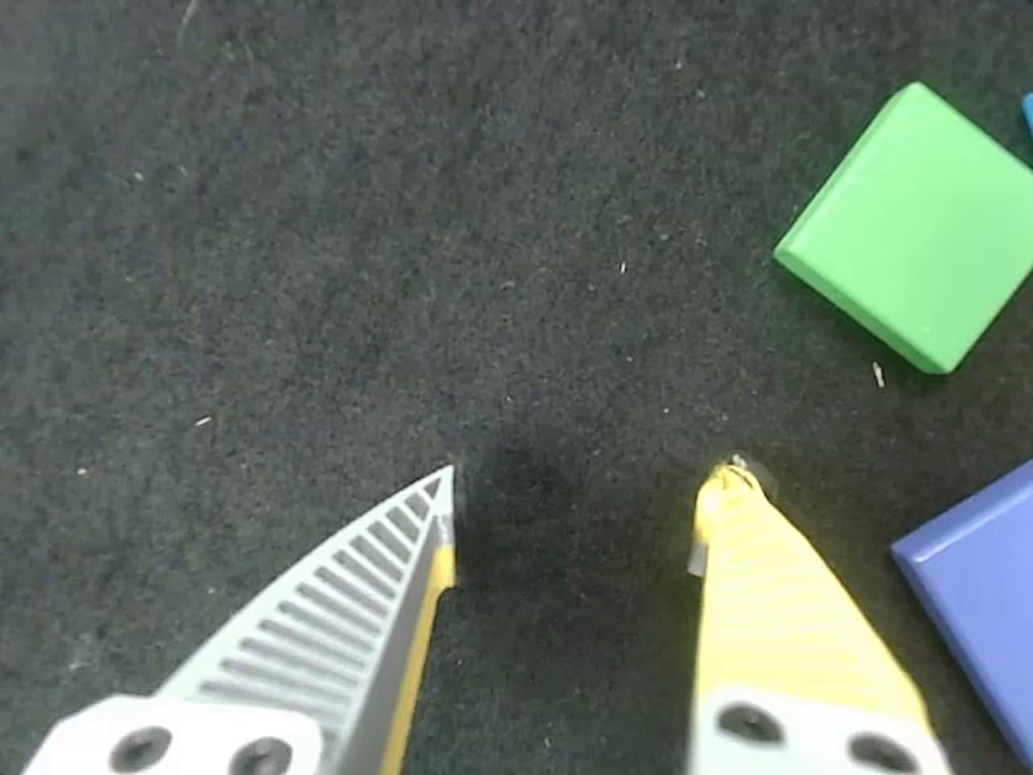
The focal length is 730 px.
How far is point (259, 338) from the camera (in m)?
0.13
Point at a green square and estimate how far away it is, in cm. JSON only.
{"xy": [912, 226], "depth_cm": 12.0}
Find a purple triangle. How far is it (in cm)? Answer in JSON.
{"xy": [985, 565], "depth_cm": 12.6}
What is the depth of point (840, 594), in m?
0.10
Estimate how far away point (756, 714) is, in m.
0.08
